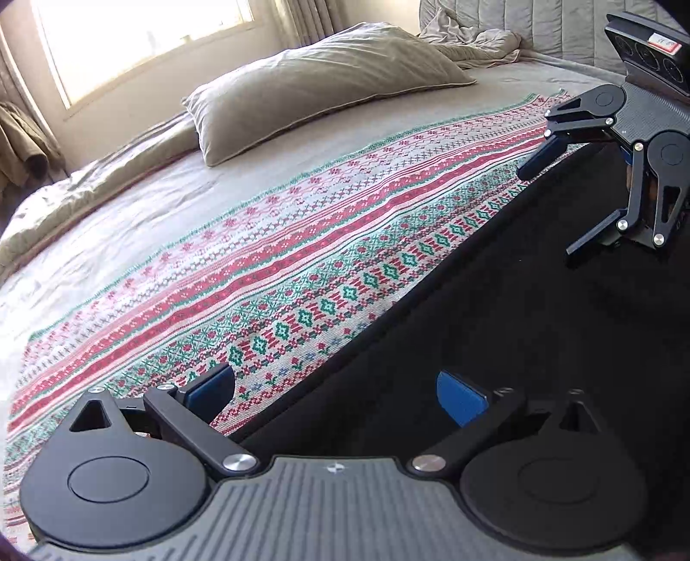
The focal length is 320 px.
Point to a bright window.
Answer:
[142,30]

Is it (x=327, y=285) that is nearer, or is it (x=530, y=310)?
(x=530, y=310)

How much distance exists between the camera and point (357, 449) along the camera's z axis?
5.33 inches

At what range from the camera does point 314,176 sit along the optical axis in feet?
1.193

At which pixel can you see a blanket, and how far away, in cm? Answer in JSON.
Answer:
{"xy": [301, 258], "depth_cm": 25.5}

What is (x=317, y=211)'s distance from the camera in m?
0.302

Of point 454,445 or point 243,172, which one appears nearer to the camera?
point 454,445

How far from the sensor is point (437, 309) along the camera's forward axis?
186 mm

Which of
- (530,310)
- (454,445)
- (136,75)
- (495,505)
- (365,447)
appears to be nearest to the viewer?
(495,505)

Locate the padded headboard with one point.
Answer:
[538,26]

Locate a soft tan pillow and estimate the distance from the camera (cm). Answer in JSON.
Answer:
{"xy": [319, 82], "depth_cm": 54.0}

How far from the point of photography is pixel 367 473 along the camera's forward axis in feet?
0.198

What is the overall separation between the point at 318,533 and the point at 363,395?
115mm

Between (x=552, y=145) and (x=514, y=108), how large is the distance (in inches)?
14.41

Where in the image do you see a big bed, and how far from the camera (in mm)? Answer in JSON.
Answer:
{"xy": [129, 225], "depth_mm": 436}

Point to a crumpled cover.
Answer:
(469, 43)

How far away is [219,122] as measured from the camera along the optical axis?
52.7 cm

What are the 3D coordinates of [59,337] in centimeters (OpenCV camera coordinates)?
(-31.1, 4.6, 26.7)

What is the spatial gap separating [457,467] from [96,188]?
888 mm

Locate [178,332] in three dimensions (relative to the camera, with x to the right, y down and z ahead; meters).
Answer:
(-0.120, 0.027, 0.228)

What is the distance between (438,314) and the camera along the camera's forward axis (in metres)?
0.183

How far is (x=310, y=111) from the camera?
0.552 metres

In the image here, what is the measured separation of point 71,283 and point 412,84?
74.4 centimetres
